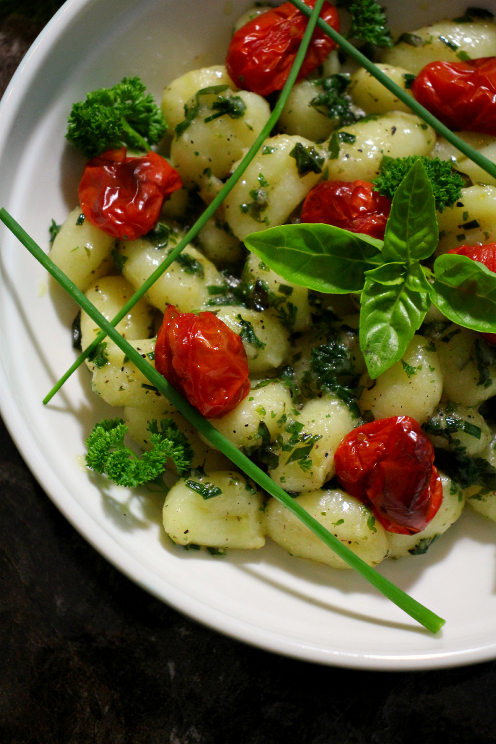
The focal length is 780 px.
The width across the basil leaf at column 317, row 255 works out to 15 millimeters.
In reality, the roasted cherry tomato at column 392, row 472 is 23 millimeters wide.
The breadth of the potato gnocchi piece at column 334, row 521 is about 19 millimeters.
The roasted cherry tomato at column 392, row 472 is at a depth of 191 millimeters.
